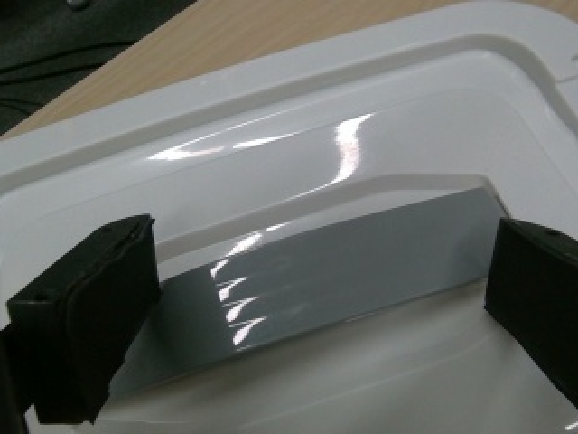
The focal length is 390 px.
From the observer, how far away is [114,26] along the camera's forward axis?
1.323 m

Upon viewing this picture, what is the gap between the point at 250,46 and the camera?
332mm

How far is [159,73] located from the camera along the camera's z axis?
33.0cm

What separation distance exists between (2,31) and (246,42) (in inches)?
59.67

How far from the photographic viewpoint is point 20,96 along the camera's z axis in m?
1.233

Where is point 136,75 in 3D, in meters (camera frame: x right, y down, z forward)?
(-0.130, -0.121, 0.332)

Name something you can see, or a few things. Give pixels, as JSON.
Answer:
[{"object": "grey handle", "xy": [329, 272]}]

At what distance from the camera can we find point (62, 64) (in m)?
1.277

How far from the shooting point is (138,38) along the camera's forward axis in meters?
1.286

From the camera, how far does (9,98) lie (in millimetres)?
1235

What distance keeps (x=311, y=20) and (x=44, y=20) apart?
1464mm

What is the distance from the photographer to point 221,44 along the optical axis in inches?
13.25

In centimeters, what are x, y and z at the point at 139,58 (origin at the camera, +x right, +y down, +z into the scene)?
(-13.0, -13.8, 34.0)
